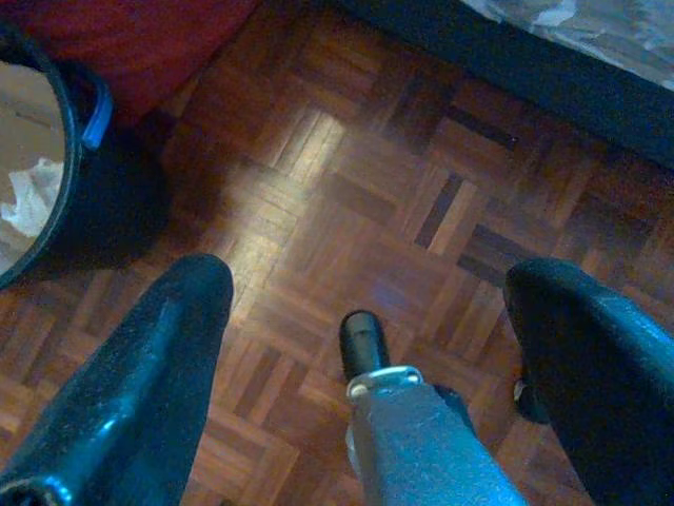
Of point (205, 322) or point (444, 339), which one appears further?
point (444, 339)

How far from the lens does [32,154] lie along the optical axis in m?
0.517

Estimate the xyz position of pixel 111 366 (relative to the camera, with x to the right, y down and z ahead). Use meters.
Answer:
(-0.032, 0.016, 0.060)

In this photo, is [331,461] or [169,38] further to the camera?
[331,461]

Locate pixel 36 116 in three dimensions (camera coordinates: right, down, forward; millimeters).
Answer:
(-349, -161, 495)

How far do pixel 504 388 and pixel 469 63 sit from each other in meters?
0.492

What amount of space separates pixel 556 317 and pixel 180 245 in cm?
65.9

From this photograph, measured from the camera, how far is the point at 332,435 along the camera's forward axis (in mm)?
662

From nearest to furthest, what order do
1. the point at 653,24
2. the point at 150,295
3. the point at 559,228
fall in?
the point at 150,295, the point at 653,24, the point at 559,228

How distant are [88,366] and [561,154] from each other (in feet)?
2.360

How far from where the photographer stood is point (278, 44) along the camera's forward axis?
2.172ft

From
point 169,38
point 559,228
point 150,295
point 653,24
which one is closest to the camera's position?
point 150,295

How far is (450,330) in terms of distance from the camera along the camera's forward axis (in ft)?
2.163

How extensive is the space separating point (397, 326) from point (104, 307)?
463 mm

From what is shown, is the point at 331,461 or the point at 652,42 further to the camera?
the point at 331,461

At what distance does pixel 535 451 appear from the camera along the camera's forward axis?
656 millimetres

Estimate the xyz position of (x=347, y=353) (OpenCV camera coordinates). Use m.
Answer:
(0.014, 0.146, 0.635)

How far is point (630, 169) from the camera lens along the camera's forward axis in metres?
0.644

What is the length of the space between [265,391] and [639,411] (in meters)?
0.653

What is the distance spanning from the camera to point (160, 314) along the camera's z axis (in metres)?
0.069

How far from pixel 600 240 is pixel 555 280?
0.672m

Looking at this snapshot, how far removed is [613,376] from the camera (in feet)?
0.216

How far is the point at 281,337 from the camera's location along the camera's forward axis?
2.190ft
